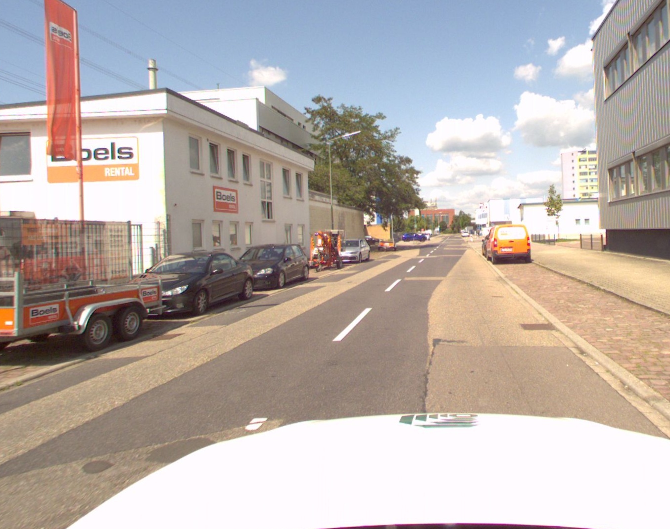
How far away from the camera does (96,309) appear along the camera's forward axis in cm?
850

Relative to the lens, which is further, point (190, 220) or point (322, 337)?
point (190, 220)

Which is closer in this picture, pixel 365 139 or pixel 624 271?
pixel 624 271

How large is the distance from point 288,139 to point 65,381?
40.1m

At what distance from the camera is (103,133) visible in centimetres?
1733

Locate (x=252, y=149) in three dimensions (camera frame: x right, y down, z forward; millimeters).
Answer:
(-3491, -5135, 22347)

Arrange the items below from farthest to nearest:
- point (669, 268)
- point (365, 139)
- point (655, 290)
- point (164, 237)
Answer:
point (365, 139) → point (164, 237) → point (669, 268) → point (655, 290)

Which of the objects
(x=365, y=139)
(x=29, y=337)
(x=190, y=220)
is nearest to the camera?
(x=29, y=337)

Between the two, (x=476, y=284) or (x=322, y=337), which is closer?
(x=322, y=337)

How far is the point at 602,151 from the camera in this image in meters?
21.3

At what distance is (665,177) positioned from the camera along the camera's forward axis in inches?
577

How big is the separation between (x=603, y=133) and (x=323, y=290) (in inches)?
634

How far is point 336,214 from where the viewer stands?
38.0 m

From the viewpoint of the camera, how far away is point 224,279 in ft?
40.4

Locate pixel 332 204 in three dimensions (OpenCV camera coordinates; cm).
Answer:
(8, -434, 3573)

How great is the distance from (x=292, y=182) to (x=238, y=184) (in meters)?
6.64

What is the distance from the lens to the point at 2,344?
23.9 ft

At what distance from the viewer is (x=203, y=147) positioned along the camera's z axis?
20102 millimetres

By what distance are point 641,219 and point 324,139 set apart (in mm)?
33759

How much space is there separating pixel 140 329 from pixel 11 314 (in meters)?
1.78

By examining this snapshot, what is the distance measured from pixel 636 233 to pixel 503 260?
664cm

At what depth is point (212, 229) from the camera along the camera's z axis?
19.8 meters

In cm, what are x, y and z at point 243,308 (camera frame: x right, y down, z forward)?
(-215, 107, 1291)
